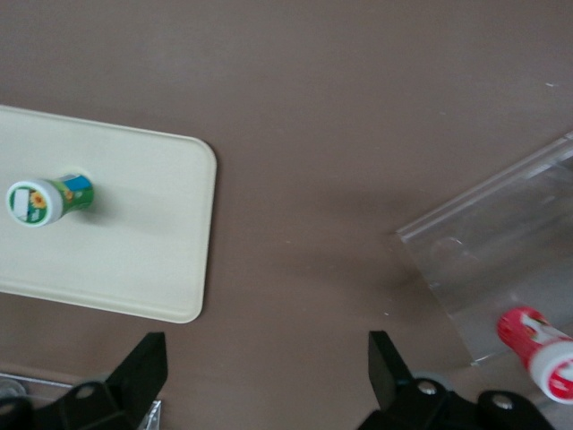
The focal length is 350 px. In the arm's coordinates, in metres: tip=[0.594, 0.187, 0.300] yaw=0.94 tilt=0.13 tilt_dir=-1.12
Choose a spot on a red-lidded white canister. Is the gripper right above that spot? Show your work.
Red-lidded white canister: pixel (542, 352)
Going straight down, the gripper lands at: (298, 199)
Gap right in the image ≈ 0.228 m
Gap up in the image ≈ -0.112 m
Image right, in the arm's axes = (cos(yaw), sin(yaw)) = (cos(0.94), sin(0.94)) = (0.590, 0.808)
Image up, in the arm's axes = (-sin(yaw), cos(yaw)) = (-0.808, 0.590)
Move = gap right × image right + gap up × image up = 0.228 × (0.590, 0.808) + (-0.112) × (-0.808, 0.590) = (0.225, 0.118) m
Goal = tip + move = (0.594, 0.187) + (0.225, 0.118) = (0.819, 0.305) m
Distance to move = √(0.225² + 0.118²) = 0.254 m
Lined up (within 0.02 m)? 0.254 ≥ 0.02, so no
